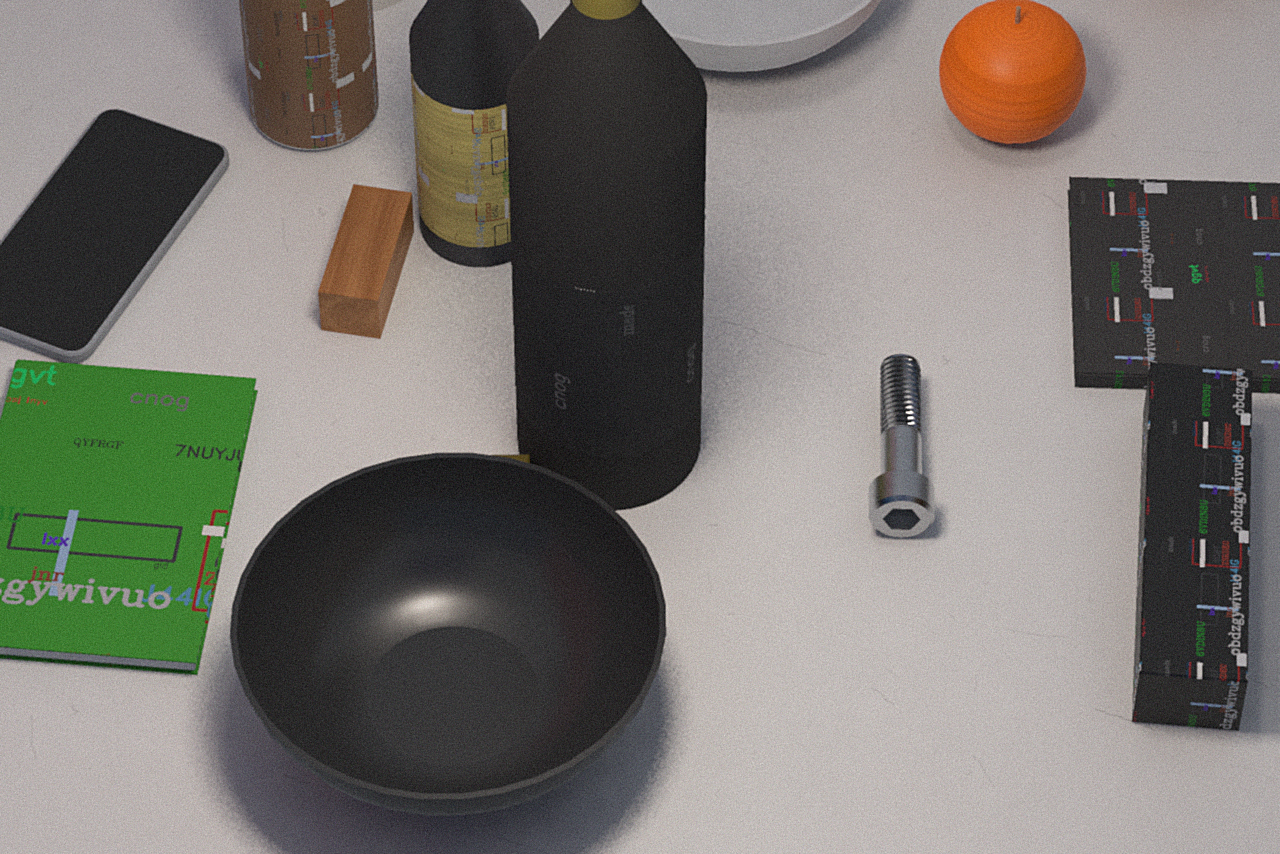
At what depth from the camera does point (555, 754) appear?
6.216ft

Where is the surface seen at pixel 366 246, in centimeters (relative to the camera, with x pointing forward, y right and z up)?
(206.9, -13.4, 8.8)

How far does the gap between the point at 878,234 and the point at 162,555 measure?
1.318ft

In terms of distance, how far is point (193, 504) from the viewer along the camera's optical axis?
6.525 ft

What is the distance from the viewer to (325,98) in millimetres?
2118

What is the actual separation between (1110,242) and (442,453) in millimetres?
372

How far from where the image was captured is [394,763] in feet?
6.229

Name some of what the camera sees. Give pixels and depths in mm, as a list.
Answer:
- bolt (901,454): 1989 mm
- block (366,261): 2063 mm

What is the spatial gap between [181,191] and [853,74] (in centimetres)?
35.2

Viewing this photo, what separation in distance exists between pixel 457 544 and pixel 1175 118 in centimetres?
46.5

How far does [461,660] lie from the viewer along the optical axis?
1.937 m

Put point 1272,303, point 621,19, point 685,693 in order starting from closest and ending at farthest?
point 621,19
point 685,693
point 1272,303

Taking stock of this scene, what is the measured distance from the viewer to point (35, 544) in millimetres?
1973

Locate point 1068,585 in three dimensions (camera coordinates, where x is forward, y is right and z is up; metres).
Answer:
(1.971, 0.199, -0.074)

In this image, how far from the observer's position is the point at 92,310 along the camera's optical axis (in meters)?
2.069

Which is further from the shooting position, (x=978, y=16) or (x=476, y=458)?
(x=978, y=16)

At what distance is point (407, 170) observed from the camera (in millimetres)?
2141

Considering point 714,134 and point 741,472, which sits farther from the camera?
point 714,134
